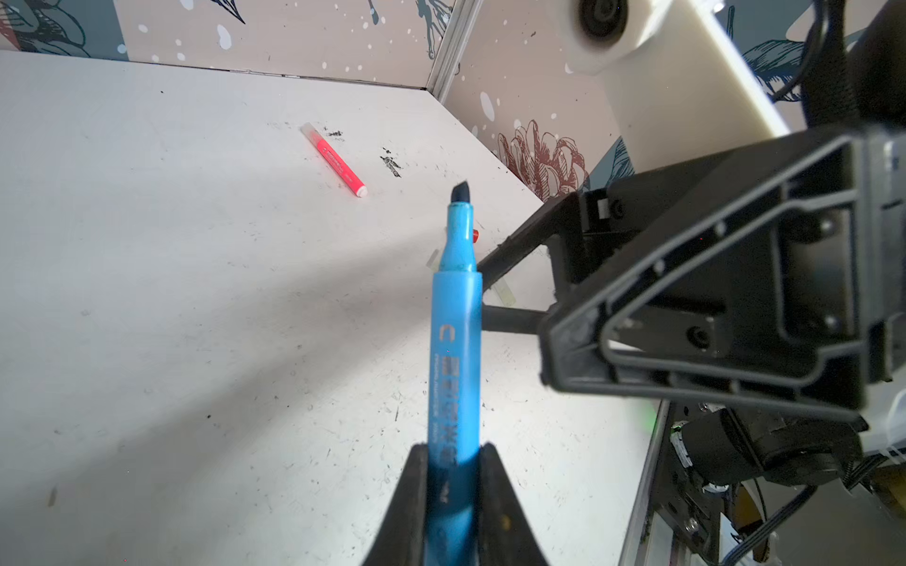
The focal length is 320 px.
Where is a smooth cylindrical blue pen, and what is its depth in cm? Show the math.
Position in the image: (454, 380)
Endpoints: (430, 373), (479, 375)
Span in the image = √((479 − 430)² + (375 − 373)²) = 49 px
Actual span ≈ 1.3 cm
Depth = focal length × actual span / span in the image = 320 × 1.3 / 49 = 8.5 cm
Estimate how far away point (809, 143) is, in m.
0.073
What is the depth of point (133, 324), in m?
0.223
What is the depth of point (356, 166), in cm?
44.9
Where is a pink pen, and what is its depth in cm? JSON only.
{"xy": [319, 142], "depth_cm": 42.7}
